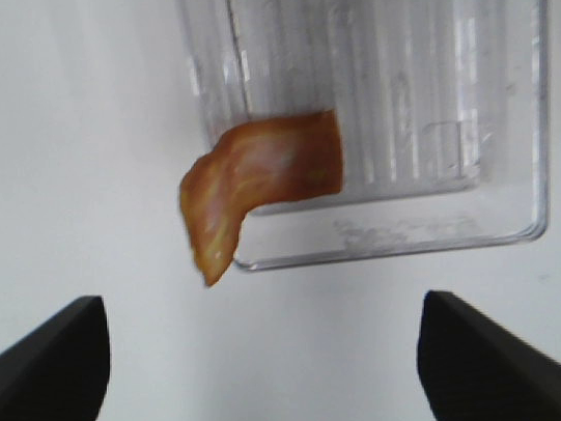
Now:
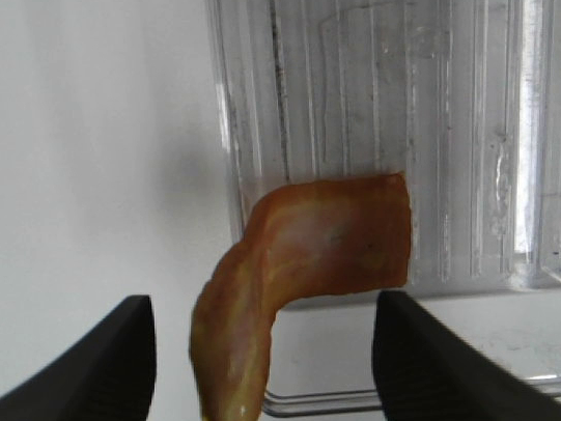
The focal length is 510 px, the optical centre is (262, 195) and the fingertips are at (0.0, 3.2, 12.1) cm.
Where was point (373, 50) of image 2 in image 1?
[304, 22]
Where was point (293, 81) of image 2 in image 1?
[247, 46]
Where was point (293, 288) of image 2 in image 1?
[259, 197]
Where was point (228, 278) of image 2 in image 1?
[202, 171]
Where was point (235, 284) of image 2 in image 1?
[208, 176]
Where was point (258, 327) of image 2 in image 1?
[229, 212]
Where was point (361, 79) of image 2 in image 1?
[297, 44]
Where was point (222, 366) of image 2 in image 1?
[201, 222]
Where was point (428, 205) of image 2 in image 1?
[353, 134]
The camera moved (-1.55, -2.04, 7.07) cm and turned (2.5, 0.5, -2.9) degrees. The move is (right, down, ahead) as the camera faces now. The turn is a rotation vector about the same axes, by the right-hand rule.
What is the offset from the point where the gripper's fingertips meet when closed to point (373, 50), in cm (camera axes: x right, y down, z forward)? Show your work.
In image 1: (304, 22)
Lens distortion: small
Without the rotation = (304, 22) rotated by (-2.5, -0.5, 2.9) degrees = (307, 49)
Disparity in x = 307 − 373 = -66 px
Pixels from centre = 307 − 262 = 45 px
Depth = (focal length × move right − pixels from centre × move ahead) / disparity = (510 × (-1.55) − 45 × 7.07) / (-66) = (-790.5 − 318.15) / (-66) = -1108.65 / (-66) = 16.8 cm
Right of the camera = (x − centre x) × depth / focal length = (373 − 262) × 16.8 / 510 = 3.7 cm
Down from the camera = (y − centre y) × depth / focal length = (50 − 195) × 16.8 / 510 = -4.8 cm
From the fingertips = (right, down, depth) − fingertips = (3.7, -4.8, 16.8) − (0.0, 3.2, 12.1) = (3.7, -8.0, 4.7) cm
Between the fingers? no
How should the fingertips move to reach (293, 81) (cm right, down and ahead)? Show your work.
In image 1: (247, 46)
Lens distortion: small
Without the rotation = (247, 46) rotated by (-2.5, -0.5, 2.9) degrees = (250, 69)
Disparity in x = 250 − 293 = -43 px
Pixels from centre = 250 − 262 = -12 px
Depth = (focal length × move right − pixels from centre × move ahead) / disparity = (510 × (-1.55) − (-12) × 7.07) / (-43) = (-790.5 − (-84.84)) / (-43) = -705.66 / (-43) = 16.4 cm
Right of the camera = (x − centre x) × depth / focal length = (293 − 262) × 16.4 / 510 = 1.0 cm
Down from the camera = (y − centre y) × depth / focal length = (81 − 195) × 16.4 / 510 = -3.7 cm
From the fingertips = (right, down, depth) − fingertips = (1.0, -3.7, 16.4) − (0.0, 3.2, 12.1) = (1.0, -6.9, 4.3) cm
Between the fingers? no
